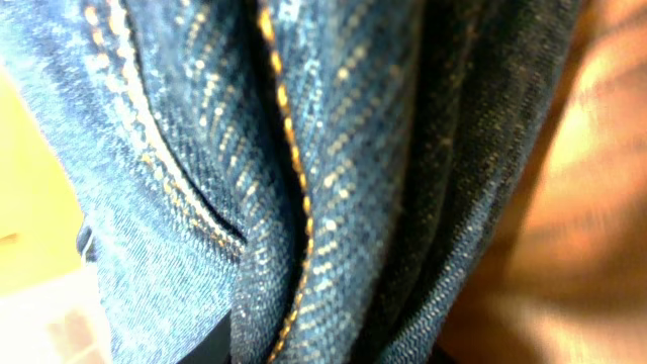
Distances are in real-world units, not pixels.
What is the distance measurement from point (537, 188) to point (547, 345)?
0.04 meters

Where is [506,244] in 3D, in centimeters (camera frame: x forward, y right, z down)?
(7.9, 4.5, 1.5)

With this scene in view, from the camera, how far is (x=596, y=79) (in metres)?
0.06

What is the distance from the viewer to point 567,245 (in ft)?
0.23

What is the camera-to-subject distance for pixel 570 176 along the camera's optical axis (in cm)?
6.7

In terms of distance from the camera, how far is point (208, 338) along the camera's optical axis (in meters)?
0.06

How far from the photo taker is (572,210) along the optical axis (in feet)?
0.23

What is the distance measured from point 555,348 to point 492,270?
0.075 ft

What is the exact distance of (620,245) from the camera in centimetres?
6.6

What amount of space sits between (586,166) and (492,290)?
1.49 inches

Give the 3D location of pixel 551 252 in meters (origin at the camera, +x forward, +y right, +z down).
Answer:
(0.074, 0.052, 0.016)

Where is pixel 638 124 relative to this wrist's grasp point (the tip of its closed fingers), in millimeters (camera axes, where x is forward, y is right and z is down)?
(-36, 58, -45)

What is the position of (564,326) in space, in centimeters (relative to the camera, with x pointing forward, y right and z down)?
(7.6, 5.7, 3.4)

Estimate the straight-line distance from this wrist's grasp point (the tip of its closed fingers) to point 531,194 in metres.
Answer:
0.06

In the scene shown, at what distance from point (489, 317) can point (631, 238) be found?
3.8 cm

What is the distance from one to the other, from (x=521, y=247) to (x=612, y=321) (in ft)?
0.07

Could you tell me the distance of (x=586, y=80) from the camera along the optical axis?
61 mm

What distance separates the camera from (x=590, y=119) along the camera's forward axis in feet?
0.21

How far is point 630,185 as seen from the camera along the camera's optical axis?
0.06 metres
